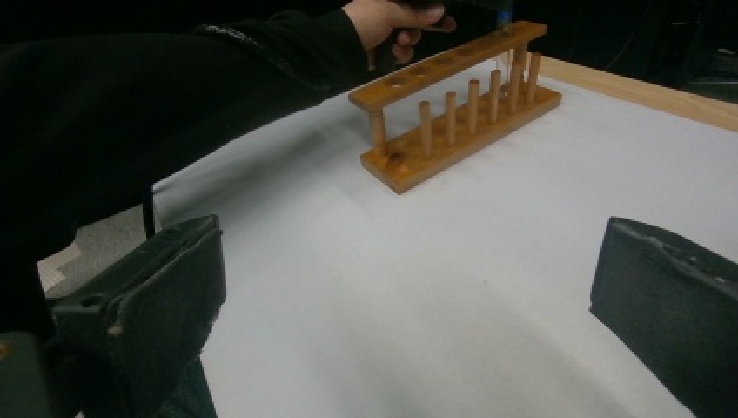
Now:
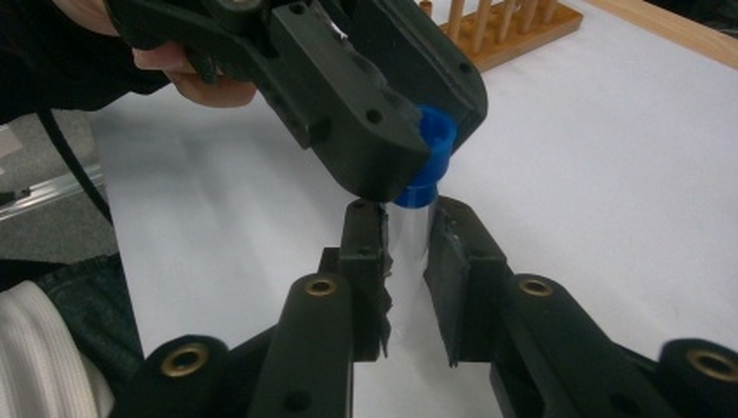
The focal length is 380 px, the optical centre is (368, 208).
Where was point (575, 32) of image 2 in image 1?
[557, 107]
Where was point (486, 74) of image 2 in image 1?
[484, 149]
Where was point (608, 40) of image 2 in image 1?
[588, 111]
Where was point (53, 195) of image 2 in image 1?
hidden
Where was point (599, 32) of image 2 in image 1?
[580, 105]
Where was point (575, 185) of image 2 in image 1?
[573, 234]
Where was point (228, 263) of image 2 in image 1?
[279, 327]
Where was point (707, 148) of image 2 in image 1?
[689, 192]
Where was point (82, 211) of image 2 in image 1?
hidden
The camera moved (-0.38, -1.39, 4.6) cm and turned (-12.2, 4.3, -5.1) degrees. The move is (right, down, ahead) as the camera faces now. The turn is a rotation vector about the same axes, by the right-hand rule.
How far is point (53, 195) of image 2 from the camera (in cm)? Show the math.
Same point in image 1: hidden, so can't triangulate
Estimated depth ≈ 113.1 cm
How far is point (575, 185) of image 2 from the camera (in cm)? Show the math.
Same point in image 1: (573, 234)
Lens distortion: small
Without the rotation = (573, 234) rotated by (12.2, -4.3, 5.1) degrees = (539, 170)
Disparity in x = 539 − 575 = -36 px
Pixels from centre = 539 − 368 = 171 px
Depth = (focal length × move right − pixels from centre × move ahead) / disparity = (380 × (-0.38) − 171 × 4.6) / (-36) = (-144.4 − 786.6) / (-36) = -931 / (-36) = 25.9 cm
